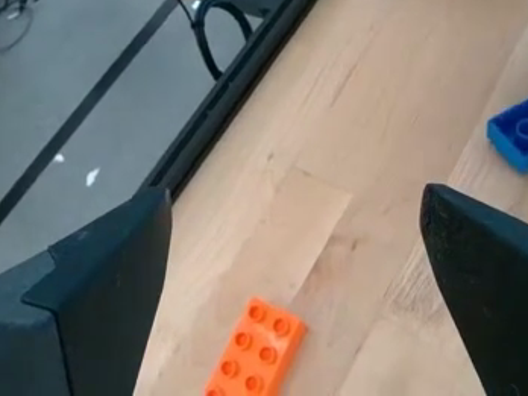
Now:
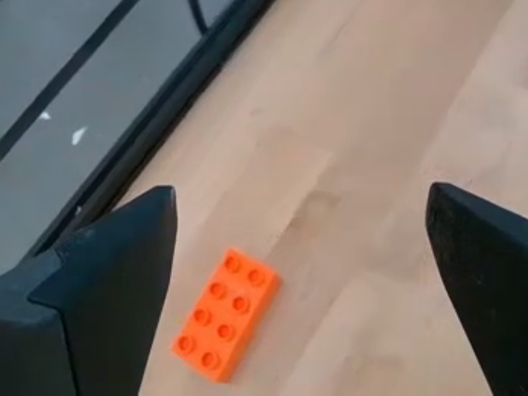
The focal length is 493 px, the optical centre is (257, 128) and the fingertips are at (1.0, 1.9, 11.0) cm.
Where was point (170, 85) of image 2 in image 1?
[187, 132]
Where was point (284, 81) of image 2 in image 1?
[299, 124]
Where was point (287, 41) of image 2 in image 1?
[300, 84]
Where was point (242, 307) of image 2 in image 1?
[268, 357]
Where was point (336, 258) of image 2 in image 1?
[360, 303]
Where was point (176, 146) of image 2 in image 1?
[196, 191]
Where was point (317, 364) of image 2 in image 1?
out of view
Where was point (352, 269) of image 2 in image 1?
[377, 314]
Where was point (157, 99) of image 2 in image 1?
[175, 146]
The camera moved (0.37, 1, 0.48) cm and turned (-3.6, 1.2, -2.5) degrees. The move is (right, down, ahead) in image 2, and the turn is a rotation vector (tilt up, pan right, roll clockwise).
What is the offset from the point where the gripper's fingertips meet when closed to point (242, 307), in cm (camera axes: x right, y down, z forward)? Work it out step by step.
Match in image 1: (268, 357)
Lens distortion: small, but the parallax is too slight for a reliable depth
Depth ≈ 26.2 cm
Right of the camera = (x - centre x) * depth / focal length = (242 - 257) * 26.2 / 493 = -0.8 cm
Down from the camera = (y - centre y) * depth / focal length = (307 - 128) * 26.2 / 493 = 9.5 cm
From the fingertips = (right, down, depth) - fingertips = (-0.8, 9.5, 26.2) - (1.0, 1.9, 11.0) = (-1.8, 7.6, 15.2) cm
Is that point where the fingertips would close? no
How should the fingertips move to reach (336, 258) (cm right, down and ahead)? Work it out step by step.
Match in image 1: (360, 303)
Lens distortion: small, but the parallax is too slight for a reliable depth
Depth ≈ 27.8 cm
Right of the camera = (x - centre x) * depth / focal length = (336 - 257) * 27.8 / 493 = 4.5 cm
Down from the camera = (y - centre y) * depth / focal length = (258 - 128) * 27.8 / 493 = 7.3 cm
From the fingertips = (right, down, depth) - fingertips = (4.5, 7.3, 27.8) - (1.0, 1.9, 11.0) = (3.5, 5.4, 16.8) cm
Is that point where the fingertips would close? no
